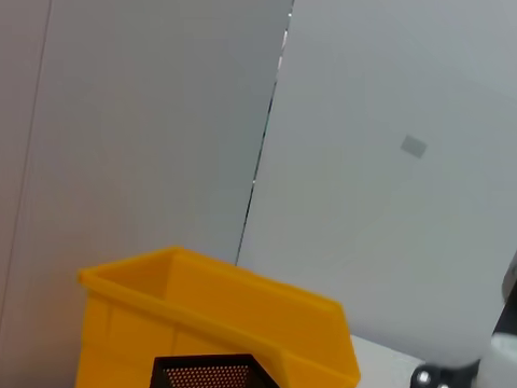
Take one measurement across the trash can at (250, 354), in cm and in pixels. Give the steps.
Real size ≈ 24.0 cm
Edges: (81, 328), (359, 371)
Size in pixels = sqrt((359 - 81)^2 + (371 - 328)^2) = 281 px
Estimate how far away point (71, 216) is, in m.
0.568
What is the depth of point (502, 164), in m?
0.817
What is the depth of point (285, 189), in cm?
87.8
